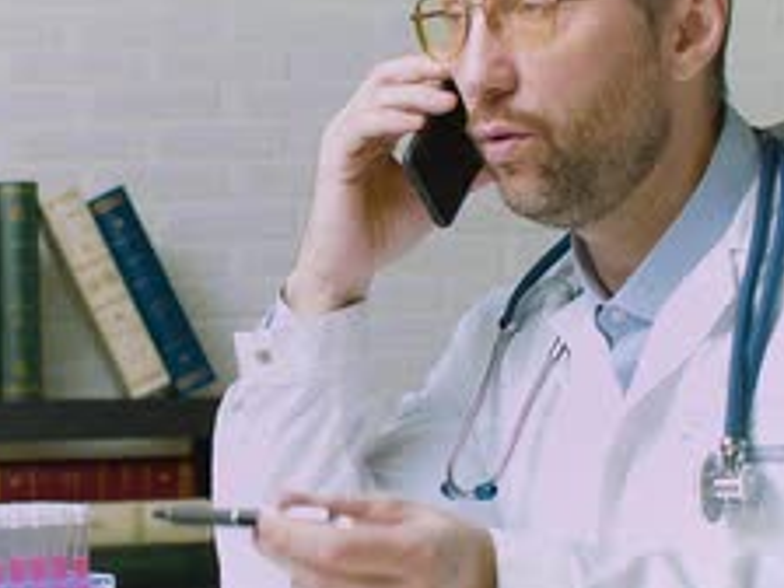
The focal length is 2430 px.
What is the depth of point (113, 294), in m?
4.039
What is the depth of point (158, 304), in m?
4.078
